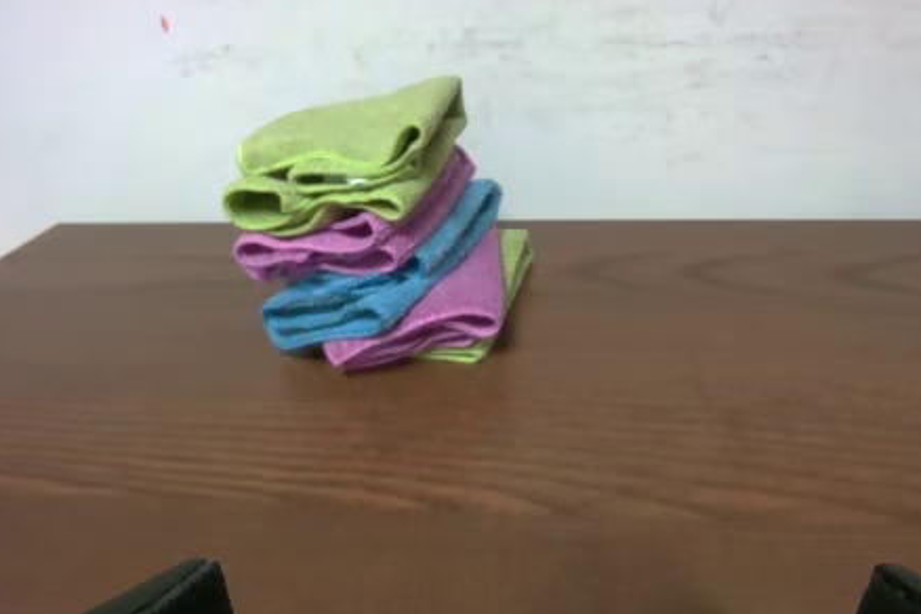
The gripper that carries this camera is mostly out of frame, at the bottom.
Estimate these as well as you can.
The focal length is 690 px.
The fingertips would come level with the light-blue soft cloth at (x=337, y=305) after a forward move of 309 millimetres.
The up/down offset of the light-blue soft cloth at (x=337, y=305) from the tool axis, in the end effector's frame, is 80 millimetres down.
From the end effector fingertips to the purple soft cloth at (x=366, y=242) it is 320 millimetres.
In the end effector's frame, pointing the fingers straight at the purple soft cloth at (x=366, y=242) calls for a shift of 95 millimetres left and 40 millimetres down.
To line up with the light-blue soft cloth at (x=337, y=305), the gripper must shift left.
